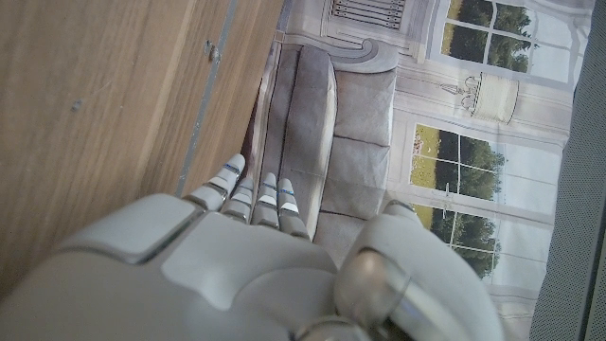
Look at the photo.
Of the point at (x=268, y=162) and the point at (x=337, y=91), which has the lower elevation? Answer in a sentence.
It's the point at (x=268, y=162).
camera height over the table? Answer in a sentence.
The camera is at 127mm.
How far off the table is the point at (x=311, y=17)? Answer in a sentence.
It's 76mm up.
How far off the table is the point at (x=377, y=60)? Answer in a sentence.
Its height is 269mm.
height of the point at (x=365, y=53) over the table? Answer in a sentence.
Its height is 235mm.
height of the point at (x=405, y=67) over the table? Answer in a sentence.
It's 346mm up.
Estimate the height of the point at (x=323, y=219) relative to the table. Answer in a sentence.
It's 244mm up.
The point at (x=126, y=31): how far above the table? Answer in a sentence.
It's 0mm up.
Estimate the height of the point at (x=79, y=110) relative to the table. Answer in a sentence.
Its height is 0mm.
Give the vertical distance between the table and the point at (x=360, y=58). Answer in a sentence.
Its height is 226mm.
